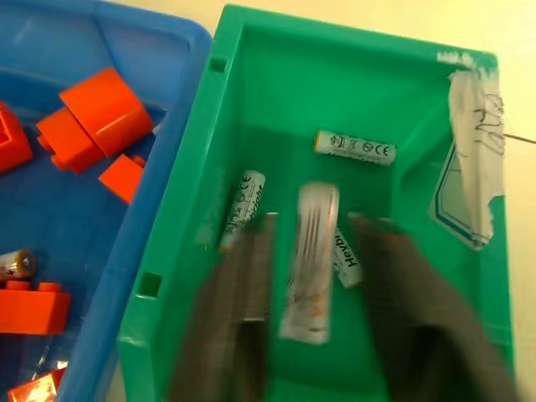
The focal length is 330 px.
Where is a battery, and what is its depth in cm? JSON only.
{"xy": [18, 264], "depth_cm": 17.0}
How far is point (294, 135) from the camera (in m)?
0.219
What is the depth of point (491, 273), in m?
0.115
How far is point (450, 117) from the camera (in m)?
0.145
